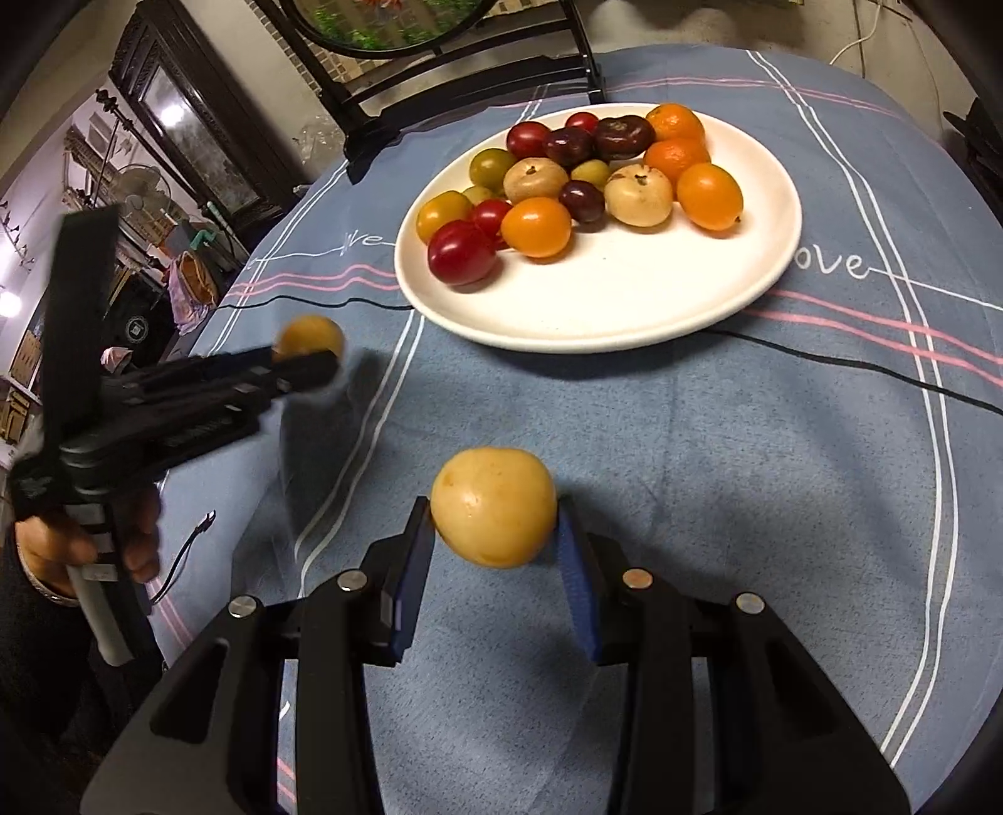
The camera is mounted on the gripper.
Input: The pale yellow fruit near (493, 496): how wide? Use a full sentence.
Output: The pale yellow fruit near (493, 496) has a width of 37 millimeters.
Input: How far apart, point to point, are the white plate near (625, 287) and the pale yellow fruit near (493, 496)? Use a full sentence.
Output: From the white plate near (625, 287) to the pale yellow fruit near (493, 496) it is 137 millimeters.
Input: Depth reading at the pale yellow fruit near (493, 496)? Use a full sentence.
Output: The pale yellow fruit near (493, 496) lies at roughly 104 millimeters from the camera.
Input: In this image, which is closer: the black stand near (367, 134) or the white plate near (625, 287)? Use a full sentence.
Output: Between the white plate near (625, 287) and the black stand near (367, 134), the nearer to the camera turns out to be the white plate.
